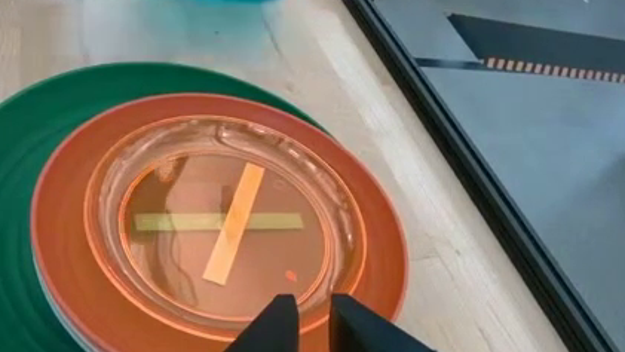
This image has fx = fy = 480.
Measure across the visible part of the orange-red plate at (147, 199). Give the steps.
Physical size ≈ 19.2 cm
Edges: (33, 243), (403, 243)
Size in pixels = 403 − 33 = 370 px
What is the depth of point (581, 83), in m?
2.438
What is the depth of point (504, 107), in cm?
212.6
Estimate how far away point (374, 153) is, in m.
0.416
